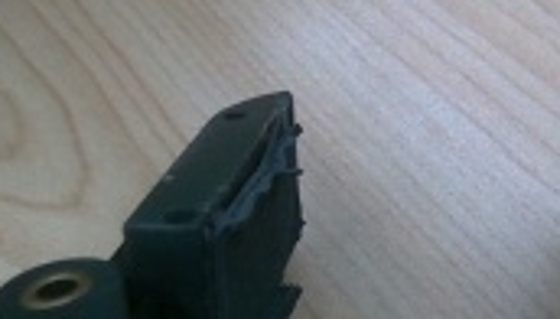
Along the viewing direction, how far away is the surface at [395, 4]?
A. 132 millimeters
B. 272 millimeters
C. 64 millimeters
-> A. 132 millimeters
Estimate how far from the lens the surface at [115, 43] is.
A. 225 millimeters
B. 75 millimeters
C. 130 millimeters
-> C. 130 millimeters
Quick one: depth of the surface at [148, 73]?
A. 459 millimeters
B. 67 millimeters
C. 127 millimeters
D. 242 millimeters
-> C. 127 millimeters
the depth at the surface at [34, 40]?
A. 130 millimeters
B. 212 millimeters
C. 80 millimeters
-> A. 130 millimeters
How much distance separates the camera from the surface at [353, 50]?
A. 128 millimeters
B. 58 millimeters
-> A. 128 millimeters
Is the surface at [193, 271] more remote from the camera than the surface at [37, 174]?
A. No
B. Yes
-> A. No
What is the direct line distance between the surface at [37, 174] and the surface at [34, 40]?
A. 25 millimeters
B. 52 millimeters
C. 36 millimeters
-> A. 25 millimeters
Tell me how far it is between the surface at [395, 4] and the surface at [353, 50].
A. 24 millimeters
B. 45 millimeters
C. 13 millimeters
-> C. 13 millimeters
